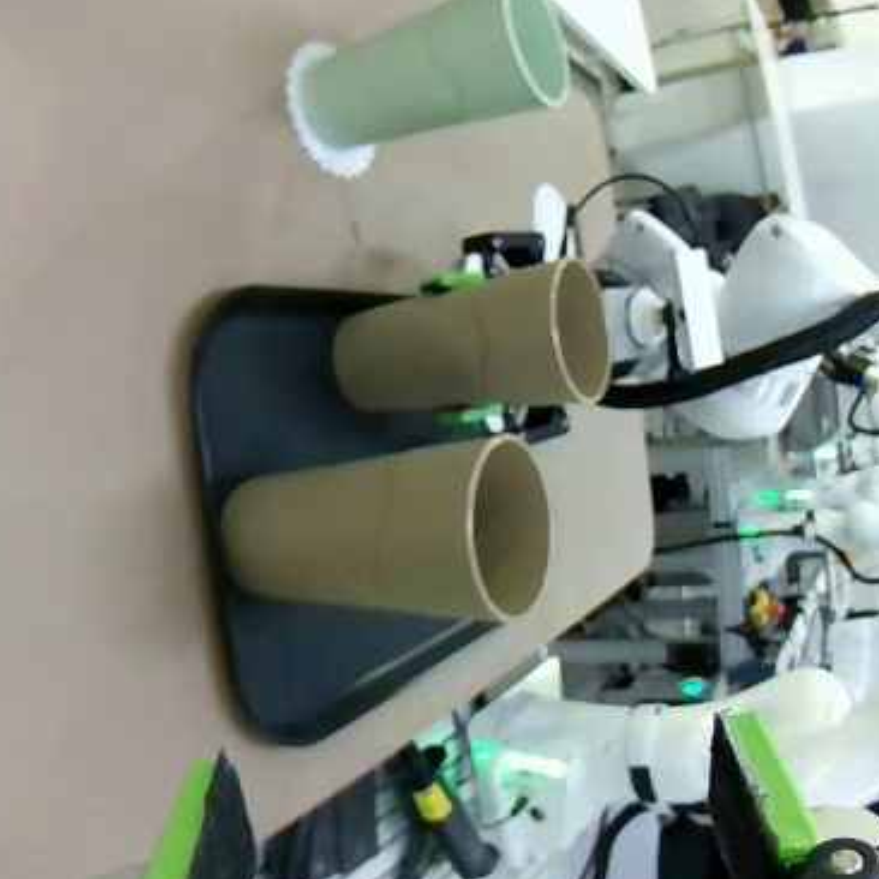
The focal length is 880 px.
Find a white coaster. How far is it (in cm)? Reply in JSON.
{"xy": [344, 162], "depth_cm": 57.8}
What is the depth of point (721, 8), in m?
3.274
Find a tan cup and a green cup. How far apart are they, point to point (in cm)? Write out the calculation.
Tan cup: pixel (435, 531), depth ≈ 36.5 cm
Green cup: pixel (483, 58), depth ≈ 46.9 cm
Offset across the image ≈ 25.5 cm
Depth offset = 46.9 − 36.5 = 10.4 cm
Distance = √(offset across the image² + depth offset²) = √(25.5² + 10.4²) = 27.5 cm
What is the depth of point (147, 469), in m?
0.417
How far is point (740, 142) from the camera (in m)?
3.411
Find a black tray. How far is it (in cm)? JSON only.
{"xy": [313, 666], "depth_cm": 50.5}
